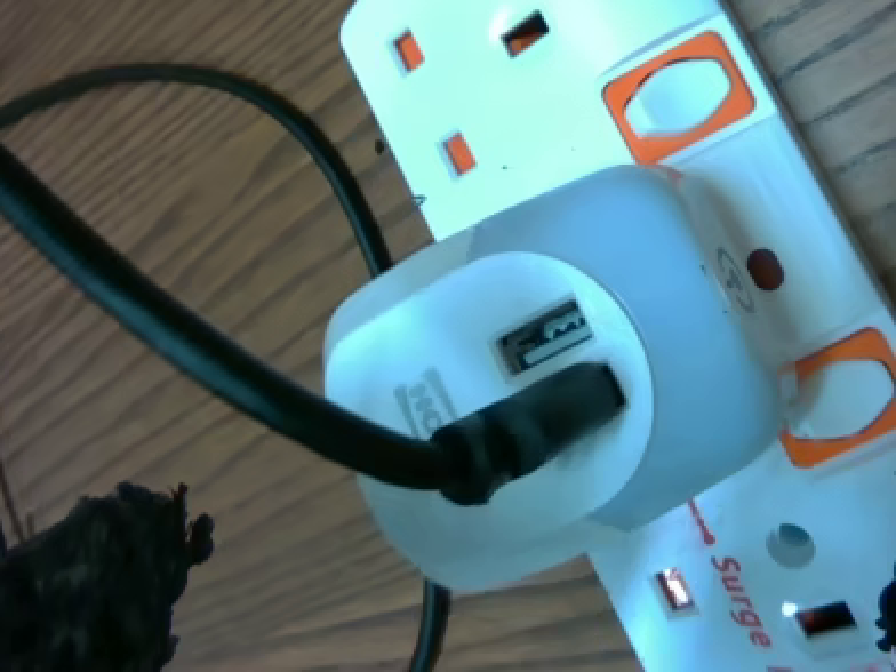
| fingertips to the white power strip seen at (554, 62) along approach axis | 6 cm |
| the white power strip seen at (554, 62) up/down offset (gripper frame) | 5 cm up |
